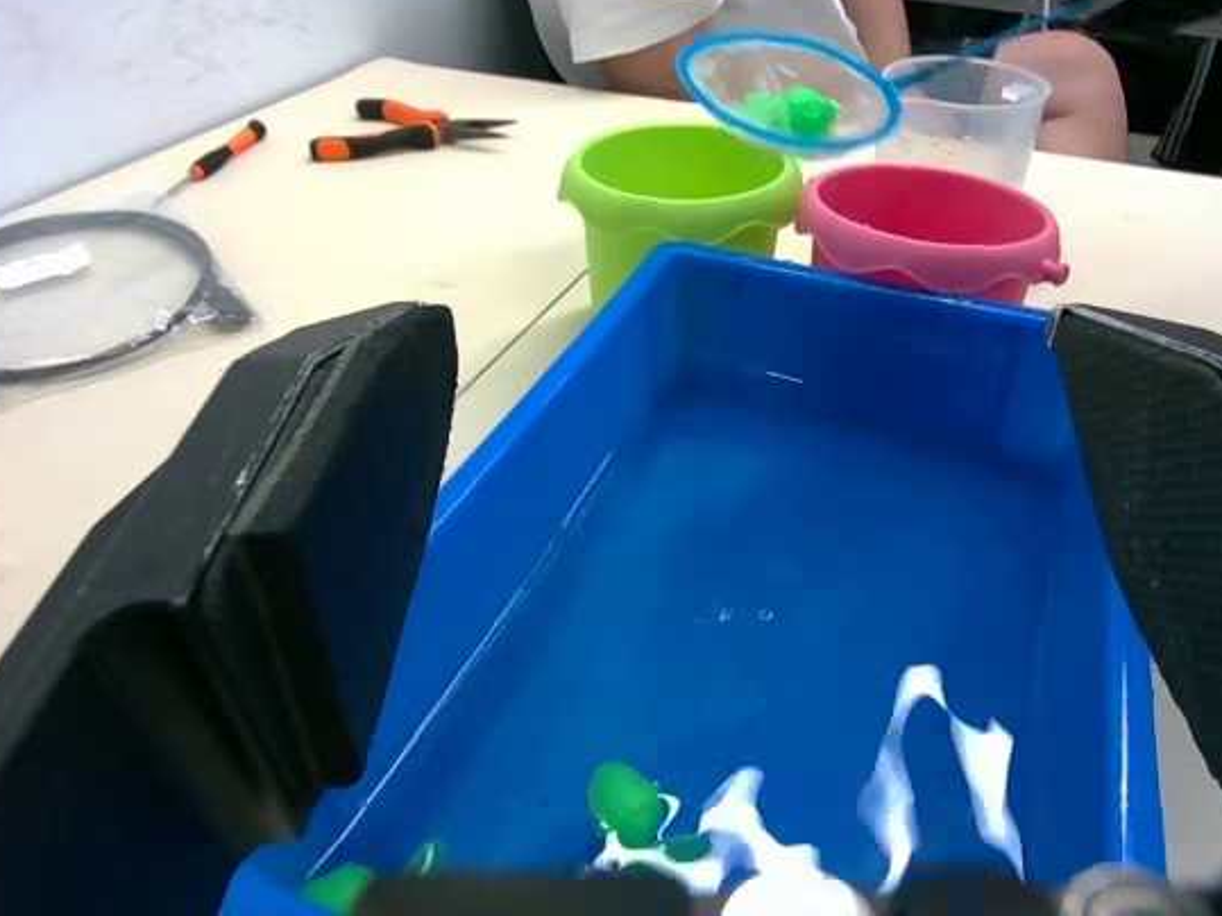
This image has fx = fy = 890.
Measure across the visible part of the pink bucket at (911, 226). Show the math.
Physical size: about 10.8 cm
Edges: (798, 211), (1058, 246)
Size in the image = sqrt((1058 - 798)^2 + (246 - 211)^2) = 262 px
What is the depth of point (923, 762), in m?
0.252
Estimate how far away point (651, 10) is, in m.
0.839
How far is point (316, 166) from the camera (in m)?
0.646
